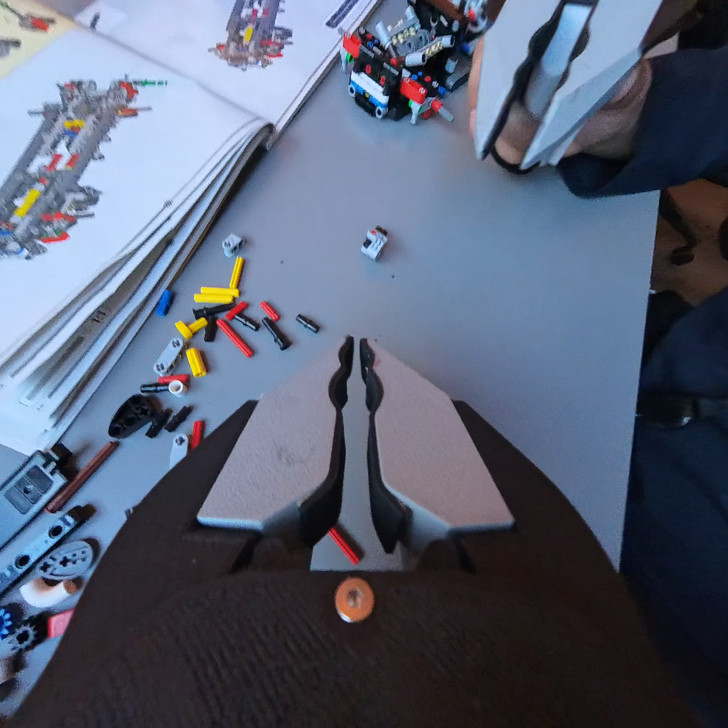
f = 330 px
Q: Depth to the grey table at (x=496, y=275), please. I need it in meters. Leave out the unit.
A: 0.252
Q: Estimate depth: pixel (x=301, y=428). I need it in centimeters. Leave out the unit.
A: 8.5
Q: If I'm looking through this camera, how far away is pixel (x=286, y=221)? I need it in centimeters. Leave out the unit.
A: 24.0
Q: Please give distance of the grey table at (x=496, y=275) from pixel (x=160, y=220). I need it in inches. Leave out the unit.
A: 9.1
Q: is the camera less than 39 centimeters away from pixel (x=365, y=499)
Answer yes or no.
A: Yes
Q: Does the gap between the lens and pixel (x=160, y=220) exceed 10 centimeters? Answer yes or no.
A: Yes
